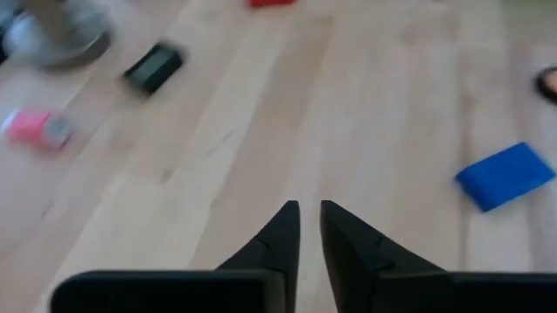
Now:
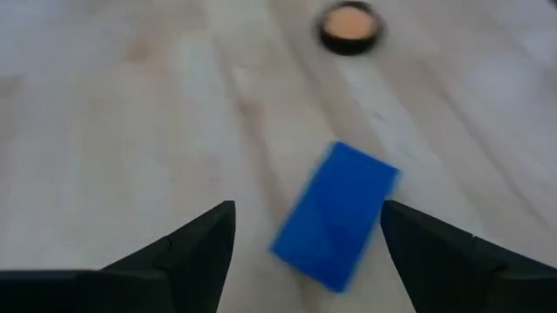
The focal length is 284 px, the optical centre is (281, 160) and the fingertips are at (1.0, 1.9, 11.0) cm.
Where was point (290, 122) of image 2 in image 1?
[493, 123]
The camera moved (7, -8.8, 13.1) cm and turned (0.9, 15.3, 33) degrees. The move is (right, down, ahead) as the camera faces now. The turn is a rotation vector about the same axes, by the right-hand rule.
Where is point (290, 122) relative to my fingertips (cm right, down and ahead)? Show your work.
Match in image 1: (493, 123)
Lens distortion: small
Without the rotation = (493, 123) rotated by (-0.9, -15.3, -33) degrees = (352, 56)
Shift in y = 56 - 122 = -66 px
Pixels from centre = 56 - 160 = -104 px
Depth = (focal length * move down - pixels from centre * move ahead) / shift = (284 * (-8.8) - (-104) * 13.1) / (-66) = (-2499.2 - (-1362.4)) / (-66) = -1136.8 / (-66) = 17.2 cm
Right of the camera = (x - centre x) * depth / focal length = (290 - 281) * 17.2 / 284 = 0.5 cm
Down from the camera = (y - centre y) * depth / focal length = (122 - 160) * 17.2 / 284 = -2.3 cm
Offset = (right, down, depth) - fingertips = (0.5, -2.3, 17.2) - (1.0, 1.9, 11.0) = (-0.5, -4.2, 6.2) cm
Would the fingertips close on that exact spot? no
